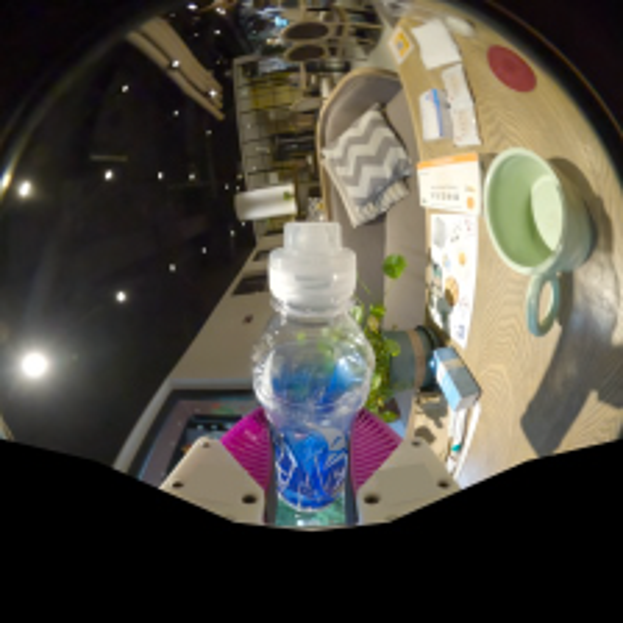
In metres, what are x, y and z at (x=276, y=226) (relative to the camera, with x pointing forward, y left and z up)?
(6.442, 1.009, 2.323)

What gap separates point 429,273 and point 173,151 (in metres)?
4.430

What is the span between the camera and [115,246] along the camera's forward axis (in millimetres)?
1983

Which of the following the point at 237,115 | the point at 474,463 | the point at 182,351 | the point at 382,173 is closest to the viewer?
the point at 474,463

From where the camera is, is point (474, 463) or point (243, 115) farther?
point (243, 115)

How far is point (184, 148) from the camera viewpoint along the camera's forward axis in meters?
3.210

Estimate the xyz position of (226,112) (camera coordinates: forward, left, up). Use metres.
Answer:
(4.204, 2.165, 4.953)

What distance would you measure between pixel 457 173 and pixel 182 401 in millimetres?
2299

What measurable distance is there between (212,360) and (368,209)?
1926mm

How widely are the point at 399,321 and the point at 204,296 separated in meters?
3.391

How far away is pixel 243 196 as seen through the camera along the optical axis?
15.432ft

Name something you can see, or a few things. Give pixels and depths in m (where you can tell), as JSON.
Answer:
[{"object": "bench", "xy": [496, 349], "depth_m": 0.257}, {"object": "clear water bottle", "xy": [312, 376]}, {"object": "green mug", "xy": [524, 218]}]

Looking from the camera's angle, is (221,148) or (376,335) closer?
(376,335)

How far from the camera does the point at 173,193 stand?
10.139ft

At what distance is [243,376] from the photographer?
76.05 inches

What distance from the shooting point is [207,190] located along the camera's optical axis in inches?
164.27

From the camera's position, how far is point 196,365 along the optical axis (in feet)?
7.022

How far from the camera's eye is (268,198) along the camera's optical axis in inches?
185.63
